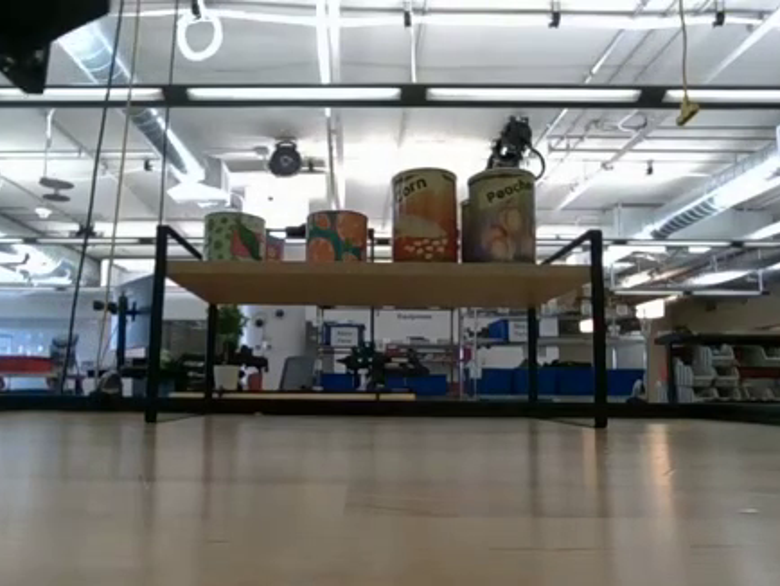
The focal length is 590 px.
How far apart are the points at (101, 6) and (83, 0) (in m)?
0.012
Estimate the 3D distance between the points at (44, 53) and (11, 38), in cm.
7.2
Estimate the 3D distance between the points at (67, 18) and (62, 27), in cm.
0.7
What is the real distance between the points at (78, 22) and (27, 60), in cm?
5.3
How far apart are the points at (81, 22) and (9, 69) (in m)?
0.074
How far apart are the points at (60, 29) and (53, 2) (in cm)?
1.6
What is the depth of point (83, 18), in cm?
36.8
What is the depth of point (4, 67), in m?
0.404
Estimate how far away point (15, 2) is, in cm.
37.3
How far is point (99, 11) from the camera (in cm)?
36.5
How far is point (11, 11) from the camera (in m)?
0.372
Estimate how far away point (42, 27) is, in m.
0.368
